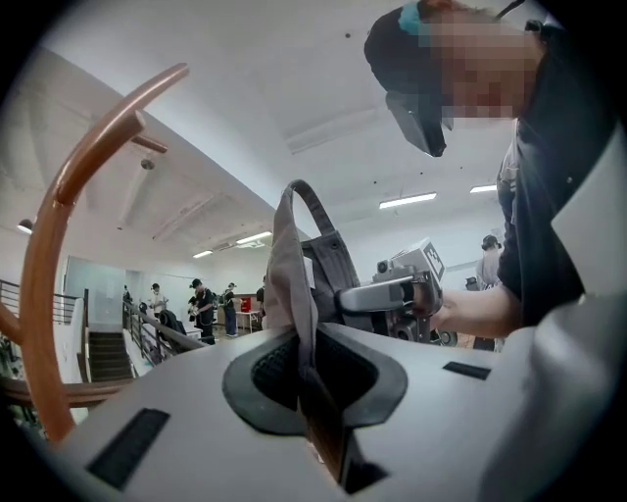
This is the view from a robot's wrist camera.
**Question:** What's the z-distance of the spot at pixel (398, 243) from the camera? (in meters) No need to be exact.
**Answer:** Maybe 3.6 m.

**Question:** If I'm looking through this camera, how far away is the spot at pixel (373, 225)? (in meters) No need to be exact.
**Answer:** It's about 4.0 m away.

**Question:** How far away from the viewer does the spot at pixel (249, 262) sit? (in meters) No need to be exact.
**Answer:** Around 4.7 m.

